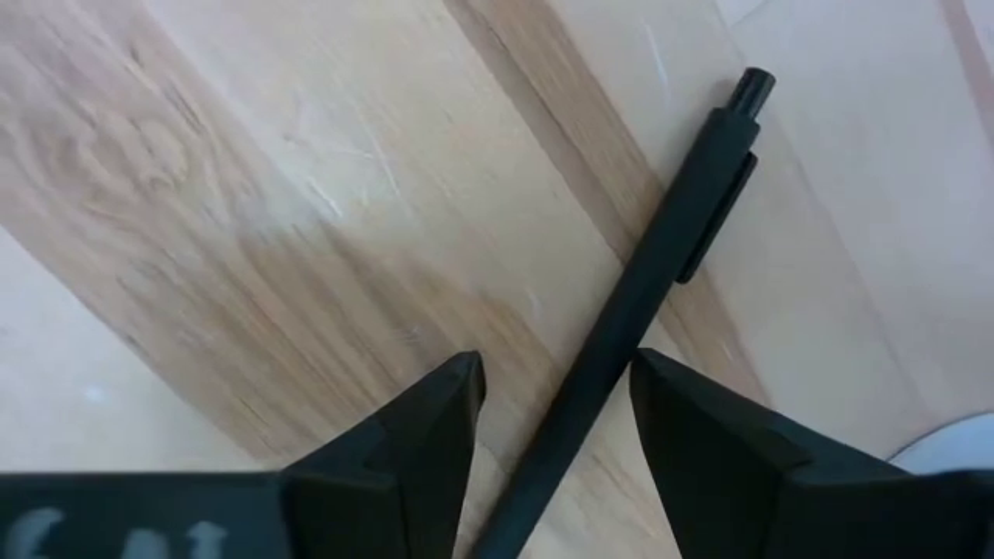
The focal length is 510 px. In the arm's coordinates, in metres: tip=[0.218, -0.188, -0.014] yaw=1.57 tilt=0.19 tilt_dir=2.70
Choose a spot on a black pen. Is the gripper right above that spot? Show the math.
Black pen: at (645, 280)
Where the gripper would land: (549, 372)
Gap right in the image ≈ 0.018 m
Gap up in the image ≈ 0.021 m
Image right, in the arm's axes = (cos(yaw), sin(yaw)) = (cos(1.57), sin(1.57)) = (0.001, 1.000)
Image up, in the arm's axes = (-sin(yaw), cos(yaw)) = (-1.000, 0.001)
Move = gap right × image right + gap up × image up = 0.018 × (0.001, 1.000) + 0.021 × (-1.000, 0.001) = (-0.021, 0.018) m
Goal = tip + move = (0.218, -0.188) + (-0.021, 0.018) = (0.197, -0.170) m
Length of the move = √((-0.021)² + 0.018²) = 0.028 m
Lined up (within 0.02 m)? 0.028 ≥ 0.02, so no
